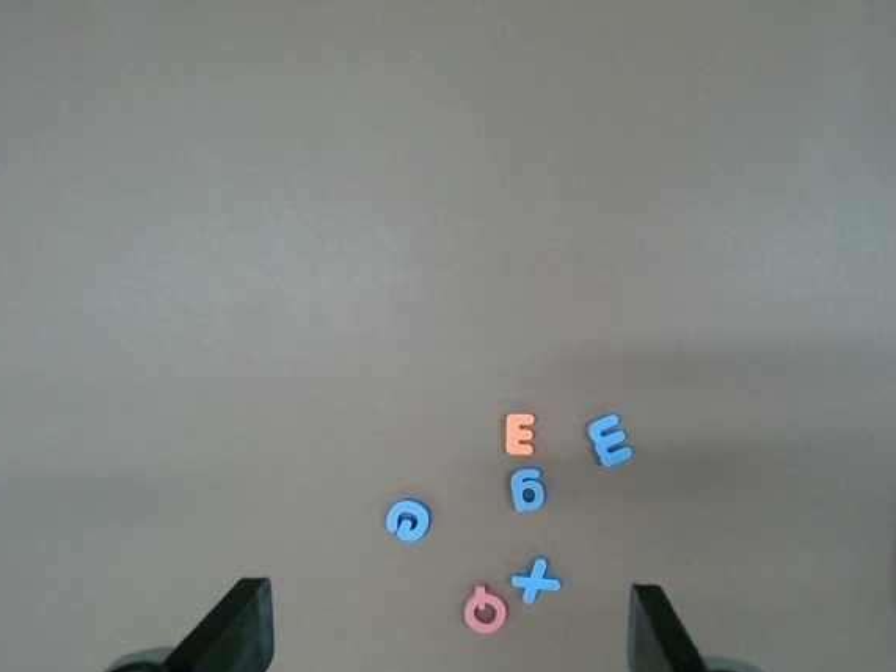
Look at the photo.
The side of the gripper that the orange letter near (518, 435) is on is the right.
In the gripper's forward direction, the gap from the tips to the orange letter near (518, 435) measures 30 cm.
